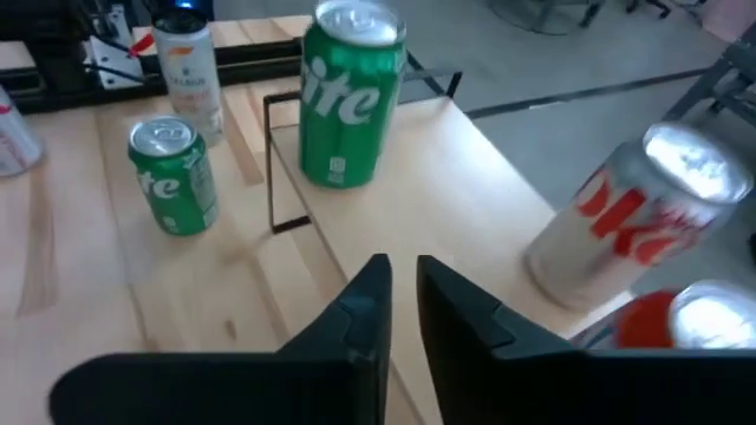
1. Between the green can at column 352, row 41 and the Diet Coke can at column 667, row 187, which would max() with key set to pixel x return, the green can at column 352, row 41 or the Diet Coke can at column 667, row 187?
The Diet Coke can
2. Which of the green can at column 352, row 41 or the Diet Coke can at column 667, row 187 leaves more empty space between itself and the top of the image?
The Diet Coke can
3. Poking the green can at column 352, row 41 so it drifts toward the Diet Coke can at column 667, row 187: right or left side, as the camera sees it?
Left
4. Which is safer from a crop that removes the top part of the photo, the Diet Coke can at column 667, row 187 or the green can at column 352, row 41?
The Diet Coke can
